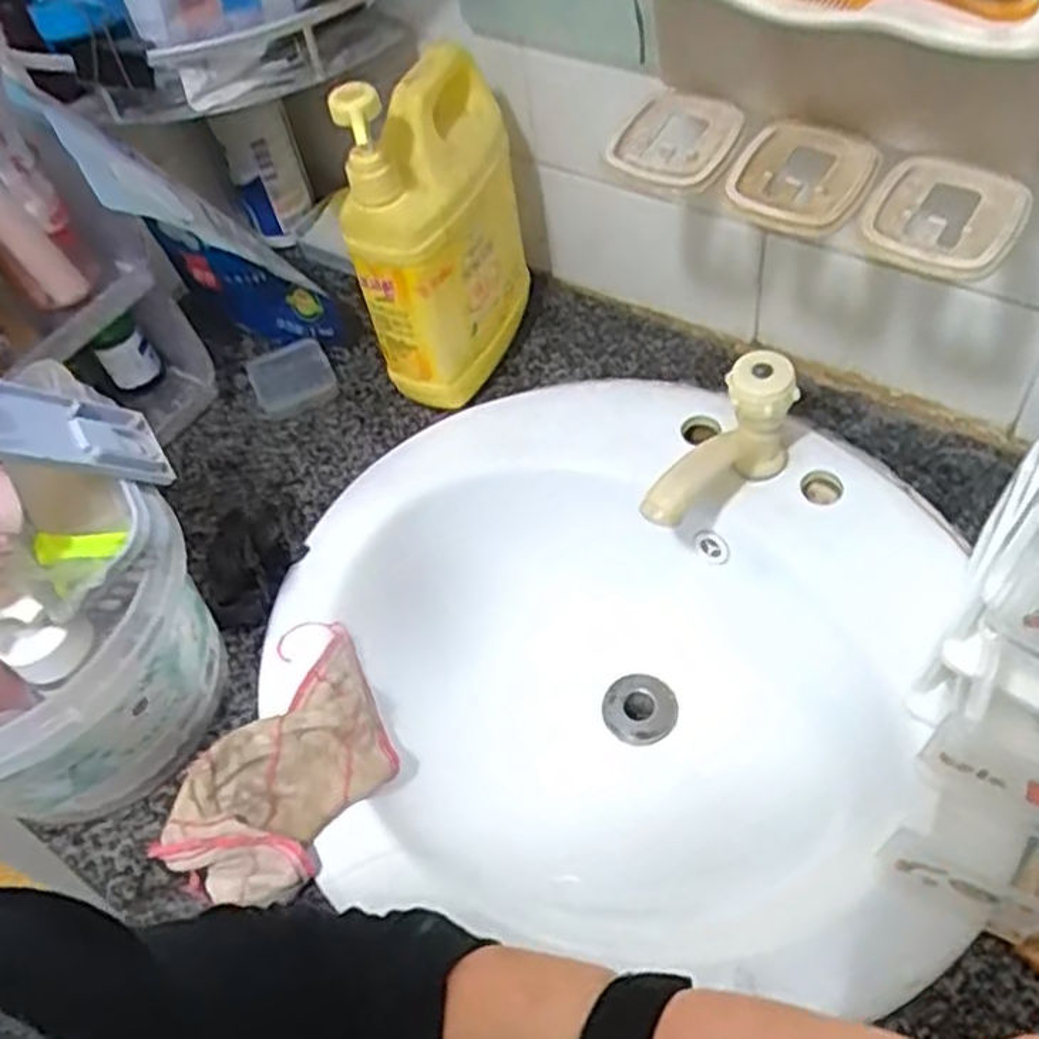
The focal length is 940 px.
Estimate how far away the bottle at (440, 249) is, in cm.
68.0
